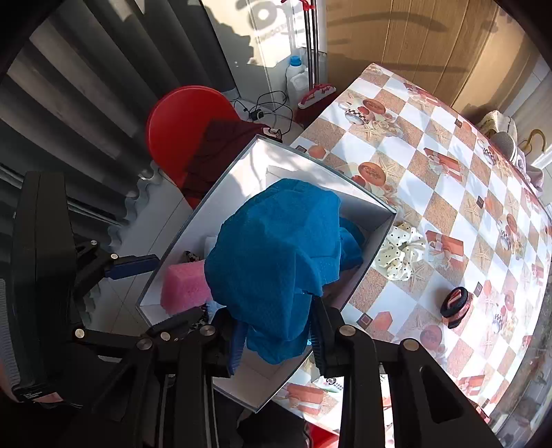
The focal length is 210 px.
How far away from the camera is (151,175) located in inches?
39.39

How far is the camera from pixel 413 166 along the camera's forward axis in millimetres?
322

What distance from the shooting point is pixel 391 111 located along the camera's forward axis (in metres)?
0.353

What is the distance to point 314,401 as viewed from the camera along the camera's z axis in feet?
0.840

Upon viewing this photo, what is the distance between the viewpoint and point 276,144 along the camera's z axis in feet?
0.847

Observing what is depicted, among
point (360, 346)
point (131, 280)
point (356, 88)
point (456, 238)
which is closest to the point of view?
point (360, 346)

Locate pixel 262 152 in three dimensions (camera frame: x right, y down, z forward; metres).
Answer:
(-0.023, -0.121, 0.292)

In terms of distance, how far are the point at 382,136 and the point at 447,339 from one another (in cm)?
39.6

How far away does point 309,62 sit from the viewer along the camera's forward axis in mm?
645

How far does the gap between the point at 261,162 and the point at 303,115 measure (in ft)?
2.287

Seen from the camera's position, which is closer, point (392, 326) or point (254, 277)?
point (254, 277)

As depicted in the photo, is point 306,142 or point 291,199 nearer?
point 291,199

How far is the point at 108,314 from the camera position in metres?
0.958

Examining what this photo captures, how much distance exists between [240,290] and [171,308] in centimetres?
13.9

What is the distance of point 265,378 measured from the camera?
0.272m

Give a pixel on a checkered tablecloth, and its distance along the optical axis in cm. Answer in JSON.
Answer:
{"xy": [449, 193], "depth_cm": 30.1}

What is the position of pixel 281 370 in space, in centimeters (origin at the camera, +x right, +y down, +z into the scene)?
(0.4, 18.3, 24.6)

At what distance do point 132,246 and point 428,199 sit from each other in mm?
1319
